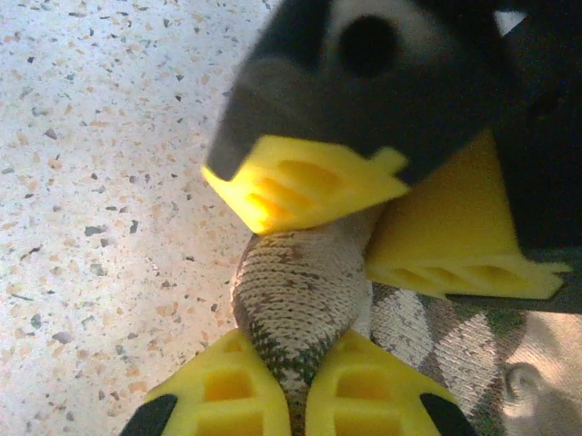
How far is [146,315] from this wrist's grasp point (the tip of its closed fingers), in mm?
44

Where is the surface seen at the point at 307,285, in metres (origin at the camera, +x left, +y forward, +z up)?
(-0.003, 0.077, -0.014)

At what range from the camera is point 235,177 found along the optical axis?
65 millimetres

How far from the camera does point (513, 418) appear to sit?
4.91 inches

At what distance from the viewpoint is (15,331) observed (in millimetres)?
88

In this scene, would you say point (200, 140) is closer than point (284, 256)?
No

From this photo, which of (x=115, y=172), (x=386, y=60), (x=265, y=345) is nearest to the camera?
(x=386, y=60)

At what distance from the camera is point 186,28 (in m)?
0.131

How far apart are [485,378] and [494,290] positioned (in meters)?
0.081

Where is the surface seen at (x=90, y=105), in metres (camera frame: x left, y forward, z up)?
(0.063, 0.111, 0.036)

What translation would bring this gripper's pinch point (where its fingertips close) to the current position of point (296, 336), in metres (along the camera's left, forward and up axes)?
(0.000, -0.021, 0.011)

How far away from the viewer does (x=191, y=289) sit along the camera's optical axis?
0.106 m

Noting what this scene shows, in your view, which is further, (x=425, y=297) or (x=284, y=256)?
(x=425, y=297)

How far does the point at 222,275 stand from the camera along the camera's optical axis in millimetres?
111

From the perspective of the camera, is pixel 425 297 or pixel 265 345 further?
pixel 425 297

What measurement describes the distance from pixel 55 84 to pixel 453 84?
0.119m

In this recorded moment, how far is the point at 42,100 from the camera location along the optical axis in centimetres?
10.6

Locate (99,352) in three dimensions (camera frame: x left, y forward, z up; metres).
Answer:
(0.051, 0.094, -0.035)

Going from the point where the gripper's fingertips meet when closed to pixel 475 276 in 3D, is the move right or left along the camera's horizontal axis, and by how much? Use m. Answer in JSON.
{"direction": "right", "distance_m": 0.031}

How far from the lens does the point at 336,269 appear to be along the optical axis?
81 mm

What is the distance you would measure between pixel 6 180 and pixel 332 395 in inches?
3.99

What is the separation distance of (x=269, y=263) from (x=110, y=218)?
0.055 metres

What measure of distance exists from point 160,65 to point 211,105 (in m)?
0.022

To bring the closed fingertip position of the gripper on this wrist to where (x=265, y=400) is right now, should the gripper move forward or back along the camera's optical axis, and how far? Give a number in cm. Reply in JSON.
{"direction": "back", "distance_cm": 3.2}

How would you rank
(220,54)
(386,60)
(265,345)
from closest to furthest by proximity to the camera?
1. (386,60)
2. (265,345)
3. (220,54)

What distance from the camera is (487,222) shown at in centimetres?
6.2
